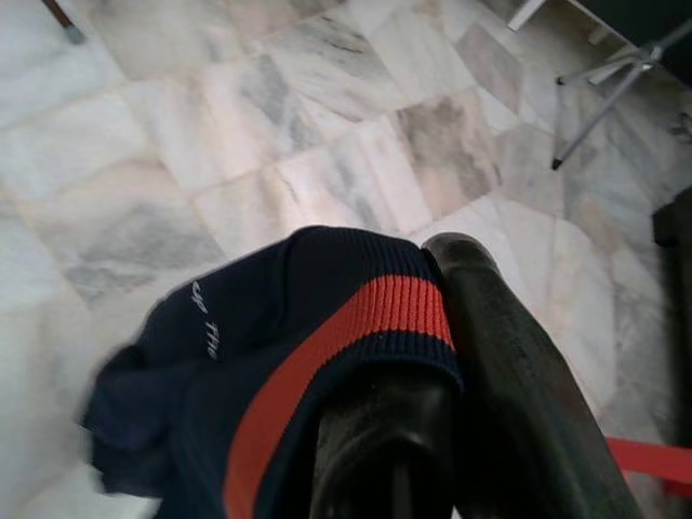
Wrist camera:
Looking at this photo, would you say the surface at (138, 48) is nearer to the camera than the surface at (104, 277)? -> No.
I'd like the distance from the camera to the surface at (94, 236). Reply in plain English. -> The camera is 0.767 meters from the surface at (94, 236).
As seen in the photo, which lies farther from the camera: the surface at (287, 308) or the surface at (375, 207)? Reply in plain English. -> The surface at (375, 207) is further.
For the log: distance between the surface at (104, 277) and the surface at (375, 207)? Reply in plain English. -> Approximately 0.581 meters.
